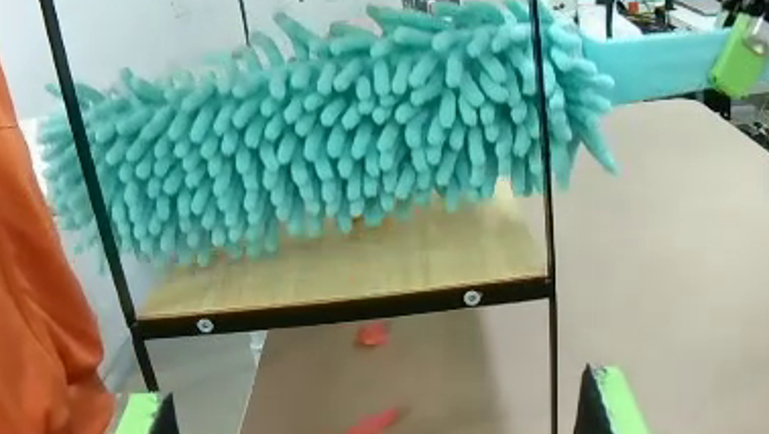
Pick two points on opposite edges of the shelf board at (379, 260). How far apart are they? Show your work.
Real size ≈ 19.7 cm
Edges: (153, 291), (542, 239)
Size in the image = √((542 − 153)² + (291 − 239)²) = 392 px
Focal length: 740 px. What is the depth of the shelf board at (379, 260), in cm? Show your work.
Depth = focal length × real size ÷ size in the image = 740 × 19.7 ÷ 392 = 37.2 cm
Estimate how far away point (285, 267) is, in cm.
36.9
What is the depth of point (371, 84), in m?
0.322
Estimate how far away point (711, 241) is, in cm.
64.2
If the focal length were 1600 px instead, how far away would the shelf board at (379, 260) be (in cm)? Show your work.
Depth = focal length × real size ÷ size in the image = 1600 × 19.7 ÷ 392 = 80.4 cm
